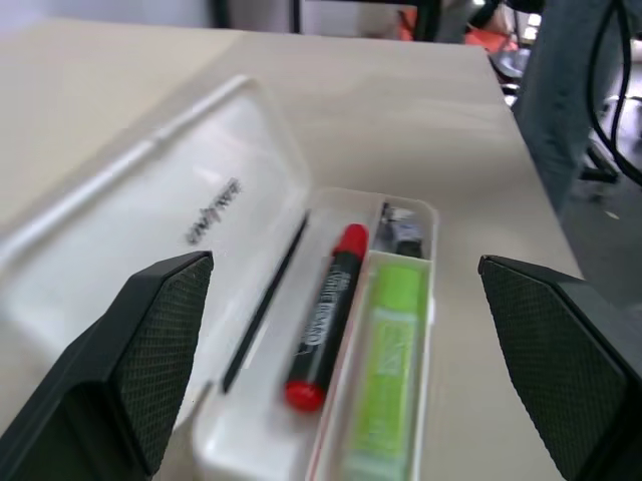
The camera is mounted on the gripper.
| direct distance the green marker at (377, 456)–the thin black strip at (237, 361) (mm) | 78 |
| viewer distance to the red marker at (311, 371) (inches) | 6.9 |
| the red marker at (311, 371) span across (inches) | 0.7 |
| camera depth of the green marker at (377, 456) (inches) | 5.8 |
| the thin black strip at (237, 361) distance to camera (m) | 0.189 |
